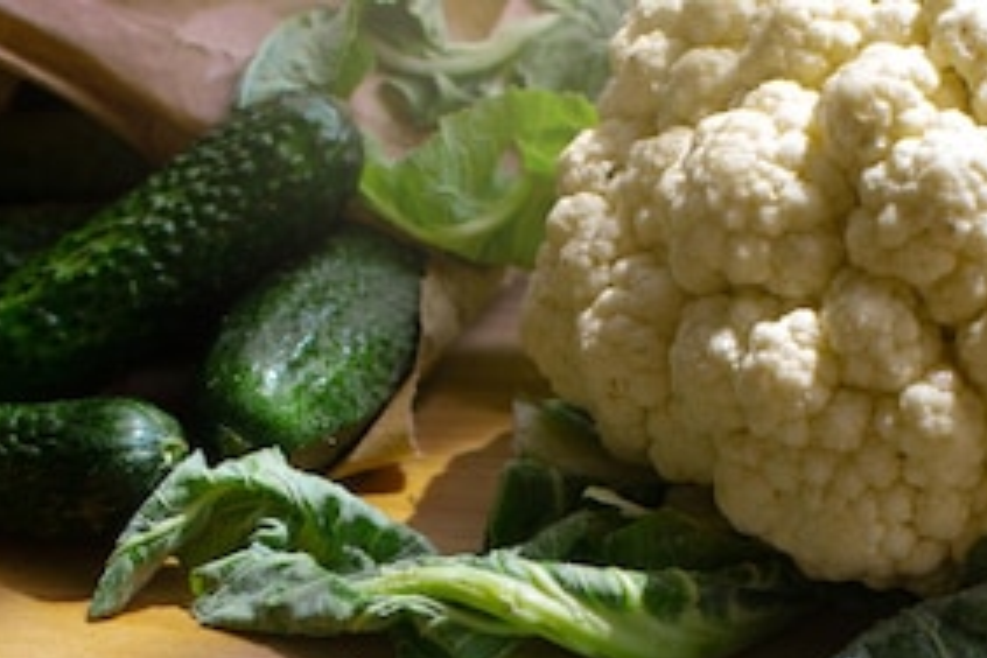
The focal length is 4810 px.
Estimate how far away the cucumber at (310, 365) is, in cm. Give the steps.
Edge pixels: (388, 236), (213, 459)
Real span ≈ 5.4 cm
Span in the image = √((388 - 213)² + (459 - 236)²) = 283 px
Depth = focal length × real span / span in the image = 4810 × 5.4 / 283 = 91.8 cm
